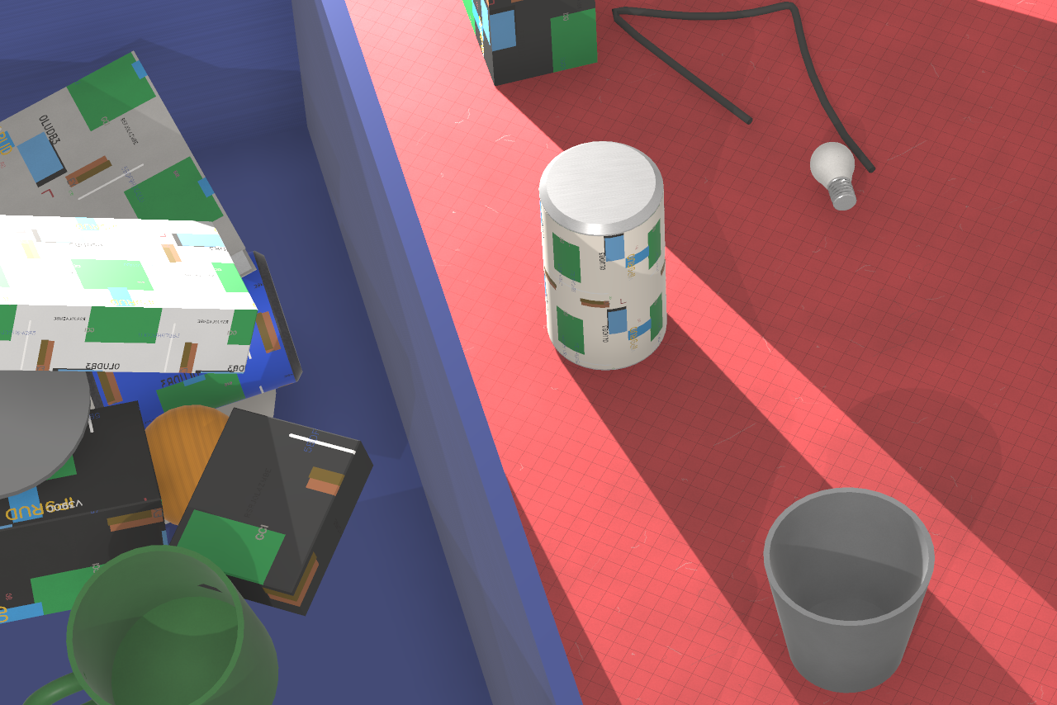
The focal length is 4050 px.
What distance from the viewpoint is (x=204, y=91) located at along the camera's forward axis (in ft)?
7.522

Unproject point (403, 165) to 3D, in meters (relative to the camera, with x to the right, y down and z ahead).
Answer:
(-0.072, -0.107, 2.320)

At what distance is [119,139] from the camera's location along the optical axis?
219.1 cm

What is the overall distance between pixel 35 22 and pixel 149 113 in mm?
84

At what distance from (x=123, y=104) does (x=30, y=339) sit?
259mm

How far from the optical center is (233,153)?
2.327 metres

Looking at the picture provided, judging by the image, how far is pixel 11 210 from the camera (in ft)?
7.157

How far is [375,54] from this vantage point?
2.375 meters

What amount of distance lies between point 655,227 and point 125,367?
12.14 inches

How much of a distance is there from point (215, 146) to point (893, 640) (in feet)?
1.751

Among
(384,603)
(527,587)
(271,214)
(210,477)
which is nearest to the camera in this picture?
(527,587)

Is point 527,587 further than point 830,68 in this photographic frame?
No

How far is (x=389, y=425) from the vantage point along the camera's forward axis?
219.8 cm

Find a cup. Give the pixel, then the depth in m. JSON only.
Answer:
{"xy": [848, 584], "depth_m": 2.107}

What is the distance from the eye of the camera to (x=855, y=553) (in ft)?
6.861

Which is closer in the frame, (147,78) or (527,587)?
(527,587)

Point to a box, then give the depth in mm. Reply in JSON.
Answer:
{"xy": [274, 507], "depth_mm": 1979}

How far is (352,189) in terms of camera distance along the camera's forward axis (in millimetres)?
2171

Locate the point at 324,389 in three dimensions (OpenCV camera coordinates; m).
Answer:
(-0.112, 0.020, 2.216)
